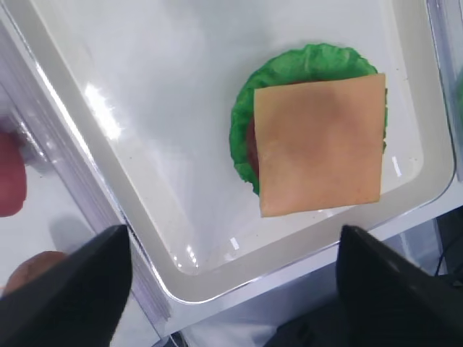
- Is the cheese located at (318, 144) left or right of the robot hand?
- Right
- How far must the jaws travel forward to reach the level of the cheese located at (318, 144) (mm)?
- 118 mm
